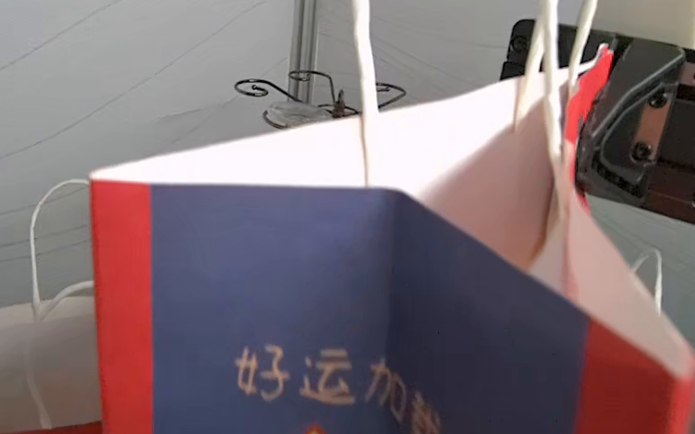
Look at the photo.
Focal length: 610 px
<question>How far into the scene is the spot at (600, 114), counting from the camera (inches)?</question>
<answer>around 9.2 in</answer>
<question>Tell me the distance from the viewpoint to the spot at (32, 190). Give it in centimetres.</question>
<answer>around 66.9 cm</answer>
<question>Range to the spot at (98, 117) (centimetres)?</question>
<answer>around 71.0 cm</answer>
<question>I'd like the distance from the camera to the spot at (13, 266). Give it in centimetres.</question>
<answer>around 68.6 cm</answer>
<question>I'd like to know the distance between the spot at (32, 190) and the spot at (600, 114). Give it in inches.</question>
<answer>around 24.9 in</answer>
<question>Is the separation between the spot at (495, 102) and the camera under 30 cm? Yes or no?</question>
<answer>yes</answer>
